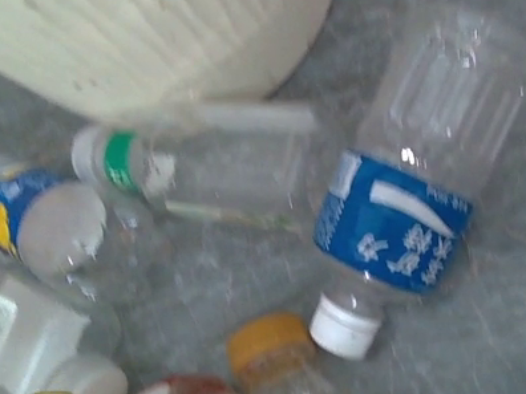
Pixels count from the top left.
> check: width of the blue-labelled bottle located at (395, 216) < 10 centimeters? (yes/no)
Yes.
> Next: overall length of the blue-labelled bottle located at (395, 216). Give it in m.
0.160
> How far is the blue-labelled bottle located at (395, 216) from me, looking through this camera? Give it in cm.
21.5
